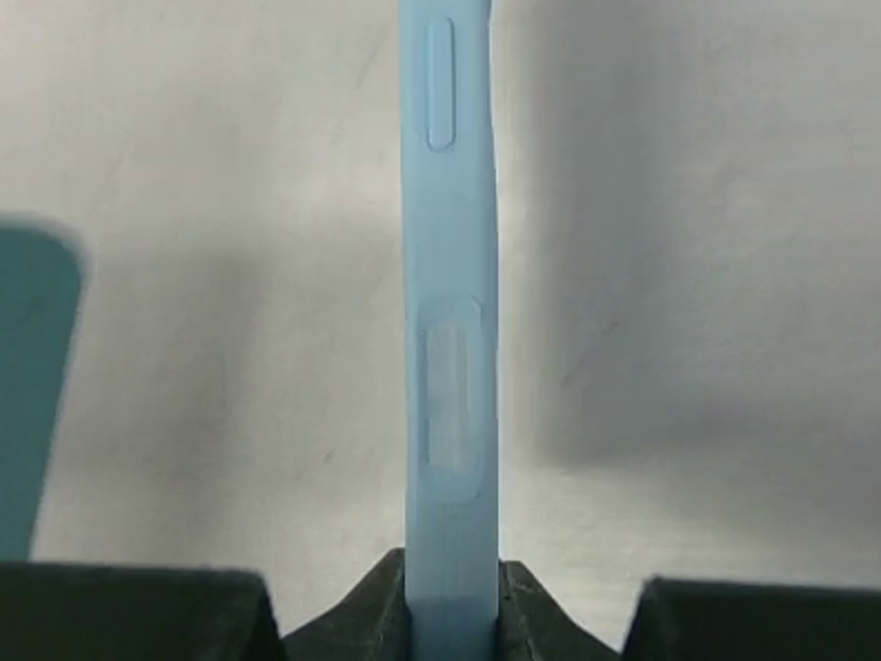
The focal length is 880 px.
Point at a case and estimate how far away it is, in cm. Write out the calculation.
Pixel: (450, 161)
Opposite edges: (403, 231), (494, 230)
Span in the image = √((494 − 403)² + (231 − 230)²) = 91 px
Physical span ≈ 1.0 cm
Distance = focal length × physical span ÷ span in the image = 880 × 1.0 ÷ 91 = 9.7 cm
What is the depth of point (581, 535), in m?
0.219
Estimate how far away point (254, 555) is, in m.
0.256
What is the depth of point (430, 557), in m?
0.102
